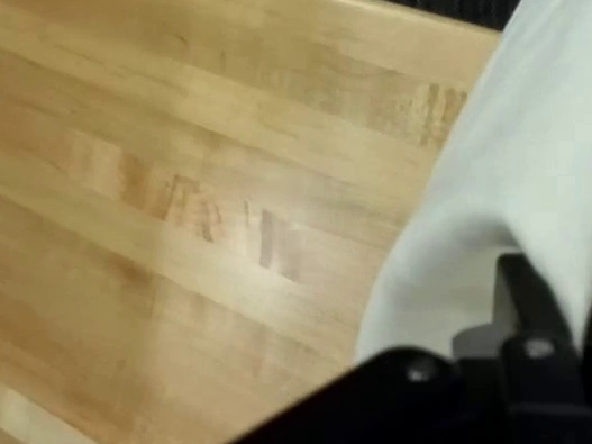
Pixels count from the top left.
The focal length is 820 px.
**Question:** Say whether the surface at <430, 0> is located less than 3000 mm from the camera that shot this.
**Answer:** yes

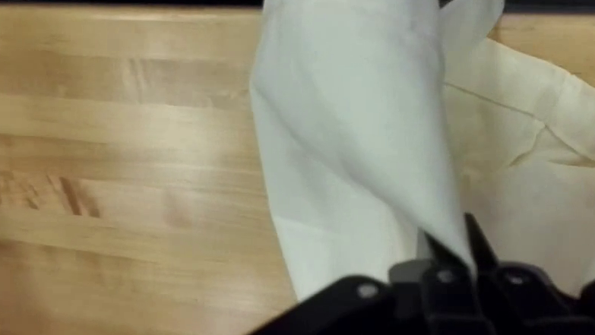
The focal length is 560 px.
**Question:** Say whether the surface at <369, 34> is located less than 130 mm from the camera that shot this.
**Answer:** no

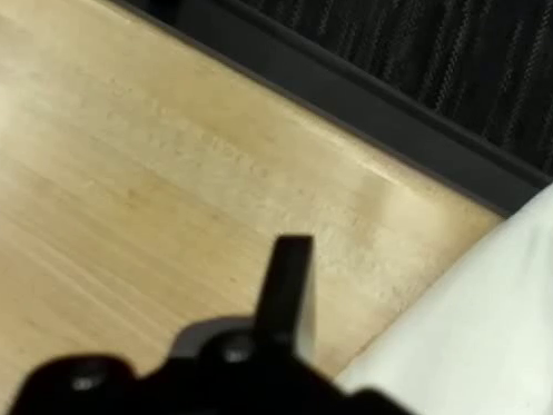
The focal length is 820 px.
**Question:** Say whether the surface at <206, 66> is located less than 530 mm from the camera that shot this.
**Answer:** yes

